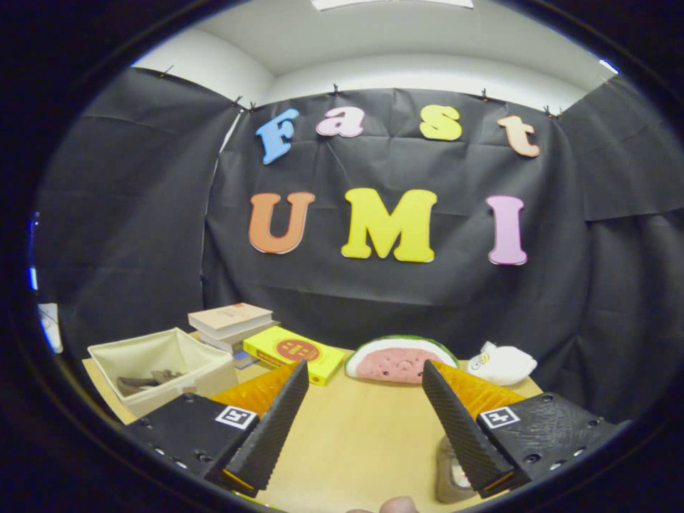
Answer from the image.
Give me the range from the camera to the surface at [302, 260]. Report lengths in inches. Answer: 37.5
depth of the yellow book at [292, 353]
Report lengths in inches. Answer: 22.7
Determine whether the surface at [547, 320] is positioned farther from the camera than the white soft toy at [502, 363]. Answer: Yes.
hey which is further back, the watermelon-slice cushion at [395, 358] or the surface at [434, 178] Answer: surface at [434, 178]
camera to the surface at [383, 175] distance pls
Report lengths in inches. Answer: 33.9
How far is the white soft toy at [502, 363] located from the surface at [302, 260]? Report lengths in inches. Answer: 32.9
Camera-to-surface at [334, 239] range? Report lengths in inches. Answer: 36.1
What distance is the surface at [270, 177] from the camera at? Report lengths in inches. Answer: 40.6
